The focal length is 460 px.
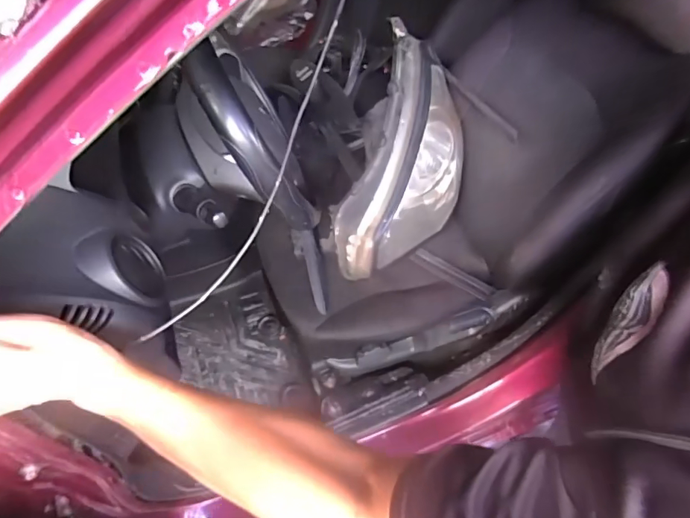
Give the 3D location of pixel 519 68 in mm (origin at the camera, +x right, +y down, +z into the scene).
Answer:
(350, -378, 948)

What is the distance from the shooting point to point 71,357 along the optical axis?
0.327 meters

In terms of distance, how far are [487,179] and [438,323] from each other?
317mm

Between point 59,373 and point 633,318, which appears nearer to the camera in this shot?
point 633,318

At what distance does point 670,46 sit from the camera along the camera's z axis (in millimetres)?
732

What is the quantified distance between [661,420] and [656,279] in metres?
0.102

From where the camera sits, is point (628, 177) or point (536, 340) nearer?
point (628, 177)

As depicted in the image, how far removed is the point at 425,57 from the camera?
103.6cm

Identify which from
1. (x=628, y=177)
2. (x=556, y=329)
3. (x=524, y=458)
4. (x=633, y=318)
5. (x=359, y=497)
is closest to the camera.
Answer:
(x=524, y=458)

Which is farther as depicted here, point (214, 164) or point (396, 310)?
point (396, 310)

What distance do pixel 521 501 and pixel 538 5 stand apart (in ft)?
3.401

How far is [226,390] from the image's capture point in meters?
1.076

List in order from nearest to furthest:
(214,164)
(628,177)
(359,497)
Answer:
(359,497), (214,164), (628,177)

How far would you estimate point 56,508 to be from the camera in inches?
22.50

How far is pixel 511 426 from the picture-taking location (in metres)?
1.059

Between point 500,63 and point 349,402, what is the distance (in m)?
0.780

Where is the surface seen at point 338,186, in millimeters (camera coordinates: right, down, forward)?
(-13, -153, 997)

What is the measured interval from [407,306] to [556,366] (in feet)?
1.061

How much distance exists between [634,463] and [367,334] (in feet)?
2.245

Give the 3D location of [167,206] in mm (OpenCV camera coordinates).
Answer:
(-250, -73, 651)

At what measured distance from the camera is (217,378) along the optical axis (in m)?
1.087

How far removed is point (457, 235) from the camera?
1.106 metres

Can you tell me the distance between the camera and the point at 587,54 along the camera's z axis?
0.892m
